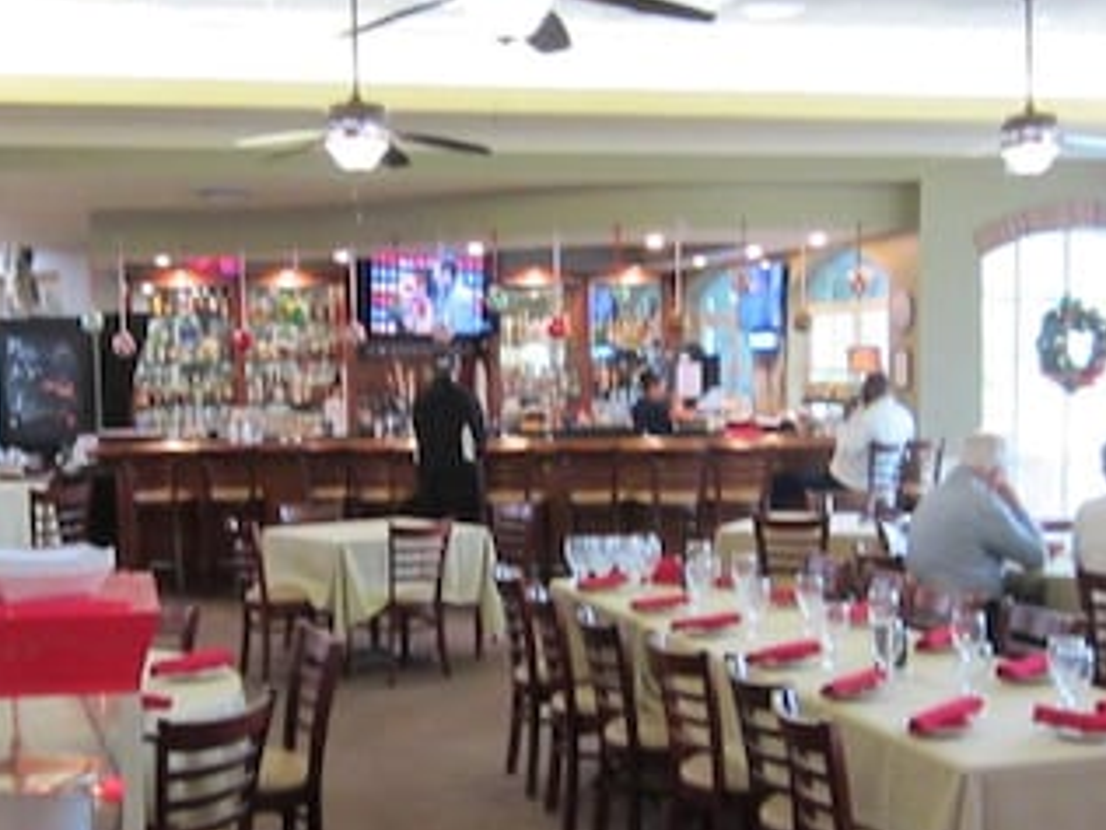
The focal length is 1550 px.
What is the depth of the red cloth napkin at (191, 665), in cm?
529.1
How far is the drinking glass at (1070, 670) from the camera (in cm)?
460.5
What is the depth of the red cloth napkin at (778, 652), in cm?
521.5
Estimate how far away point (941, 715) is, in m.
4.21
